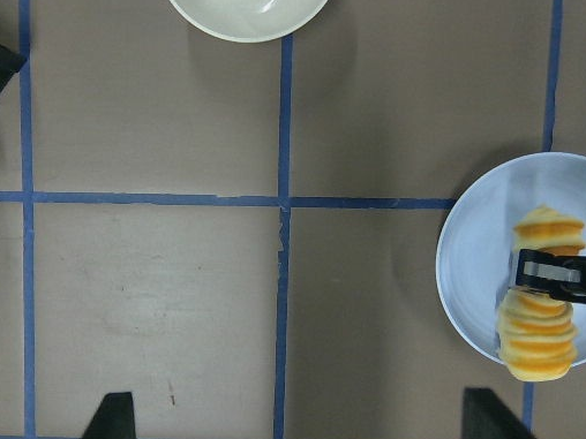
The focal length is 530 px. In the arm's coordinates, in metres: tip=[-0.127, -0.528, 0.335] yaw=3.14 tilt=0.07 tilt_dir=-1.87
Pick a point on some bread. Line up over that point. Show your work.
Bread: at (539, 324)
Where the gripper would land: (262, 253)
Offset right in the image ≈ 0.232 m
Offset up in the image ≈ -0.059 m
Image right, in the arm's axes = (cos(yaw), sin(yaw)) = (cos(3.14), sin(3.14)) = (-1.000, 0.002)
Image up, in the arm's axes = (-sin(yaw), cos(yaw)) = (-0.002, -1.000)
Move = offset right · image right + offset up · image up = 0.232 · (-1.000, 0.002) + (-0.059) · (-0.002, -1.000) = (-0.232, 0.059) m
New position = tip + move = (-0.127, -0.528) + (-0.232, 0.059) = (-0.359, -0.469) m
Length of the move = √((-0.232)² + 0.059²) = 0.239 m
Already lined up (within 0.02 m)? 0.239 ≥ 0.02, so no
